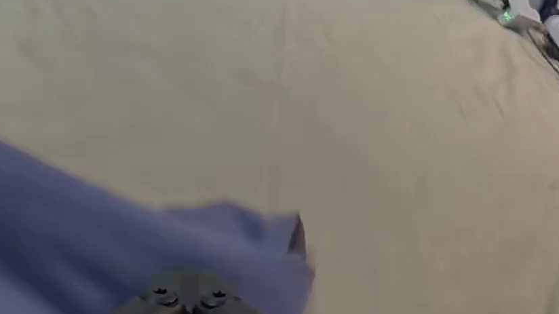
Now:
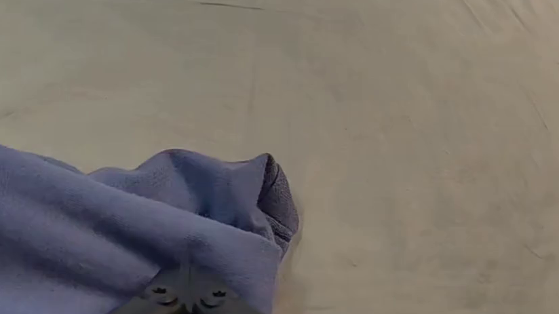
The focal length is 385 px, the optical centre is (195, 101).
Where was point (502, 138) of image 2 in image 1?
[467, 217]
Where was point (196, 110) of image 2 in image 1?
[228, 170]
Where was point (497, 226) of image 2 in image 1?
[452, 285]
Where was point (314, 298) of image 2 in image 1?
out of view
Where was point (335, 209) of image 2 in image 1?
[330, 259]
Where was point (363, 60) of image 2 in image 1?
[362, 141]
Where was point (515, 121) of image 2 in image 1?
[481, 204]
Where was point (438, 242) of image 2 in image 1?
[405, 292]
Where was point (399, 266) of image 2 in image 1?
[374, 306]
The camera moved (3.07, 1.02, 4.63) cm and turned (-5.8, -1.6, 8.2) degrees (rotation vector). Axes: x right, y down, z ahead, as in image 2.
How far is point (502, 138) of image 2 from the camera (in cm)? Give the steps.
In image 1: (467, 217)
Lens distortion: too large to triangulate
Depth by eye ≈ 17.2 cm
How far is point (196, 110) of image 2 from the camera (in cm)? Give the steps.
In image 1: (228, 170)
Lens distortion: small
With the camera's turn undone = (228, 170) rotated by (5.8, 1.6, -8.2) degrees = (245, 125)
Parallax in x = 245 - 196 = 49 px
Pixels from centre = 245 - 195 = 50 px
Depth = (focal length * move right - pixels from centre * move ahead) / parallax = (385 * 3.07 - 50 * 4.63) / 49 = (1181.95 - 231.5) / 49 = 950.45 / 49 = 19.4 cm
